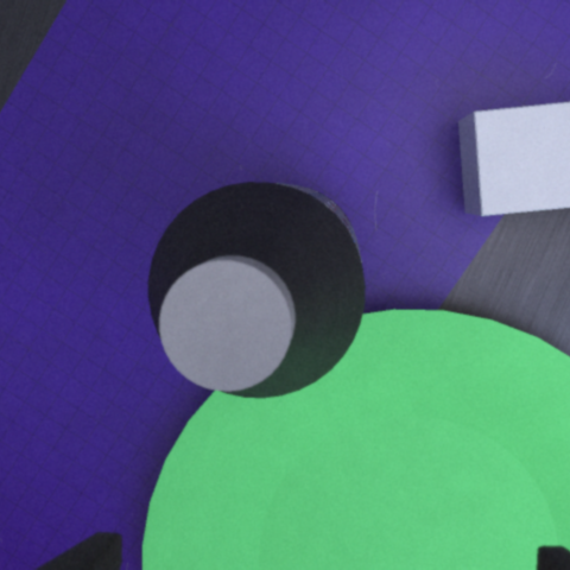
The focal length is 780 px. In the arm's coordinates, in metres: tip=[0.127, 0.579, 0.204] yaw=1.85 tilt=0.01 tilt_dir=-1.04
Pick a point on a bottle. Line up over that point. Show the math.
Bottle: at (246, 301)
Spot straight below the gripper: (339, 326)
Gap right in the picture ~ -0.021 m
Gap up in the picture ~ 0.037 m
Picture right, in the arm's axes = (cos(yaw), sin(yaw)) = (cos(1.85), sin(1.85)) = (-0.276, 0.961)
Picture up, in the arm's axes = (-sin(yaw), cos(yaw)) = (-0.961, -0.276)
Move = gap right * picture right + gap up * picture up = -0.021 * (-0.276, 0.961) + 0.037 * (-0.961, -0.276) = (-0.030, -0.030) m
Goal = tip + move = (0.127, 0.579) + (-0.030, -0.030) = (0.097, 0.549) m
Distance to move = sqrt((-0.030)**2 + (-0.030)**2) = 0.042 m
Lined up already (within 0.02 m)? 0.042 >= 0.02, so no
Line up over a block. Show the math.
Block: at (548, 156)
Spot straight below the gripper: (339, 326)
Gap right in the picture ~ 0.084 m
Gap up in the picture ~ 0.078 m
Picture right, in the arm's axes = (cos(yaw), sin(yaw)) = (cos(1.85), sin(1.85)) = (-0.276, 0.961)
Picture up, in the arm's axes = (-sin(yaw), cos(yaw)) = (-0.961, -0.276)
Move = gap right * picture right + gap up * picture up = 0.084 * (-0.276, 0.961) + 0.078 * (-0.961, -0.276) = (-0.098, 0.059) m
Goal = tip + move = (0.127, 0.579) + (-0.098, 0.059) = (0.029, 0.638) m
Distance to move = sqrt((-0.098)**2 + 0.059**2) = 0.114 m
Lined up already (within 0.02 m)? 0.114 >= 0.02, so no
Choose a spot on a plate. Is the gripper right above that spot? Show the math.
Plate: at (418, 463)
Spot straight below the gripper: (339, 326)
Gap right in the picture ~ 0.039 m
Gap up in the picture ~ -0.070 m
Picture right, in the arm's axes = (cos(yaw), sin(yaw)) = (cos(1.85), sin(1.85)) = (-0.276, 0.961)
Picture up, in the arm's axes = (-sin(yaw), cos(yaw)) = (-0.961, -0.276)
Move = gap right * picture right + gap up * picture up = 0.039 * (-0.276, 0.961) + (-0.070) * (-0.961, -0.276) = (0.057, 0.057) m
Goal = tip + move = (0.127, 0.579) + (0.057, 0.057) = (0.184, 0.636) m
Distance to move = sqrt(0.057**2 + 0.057**2) = 0.081 m
Lined up (within 0.02 m)? 0.081 >= 0.02, so no
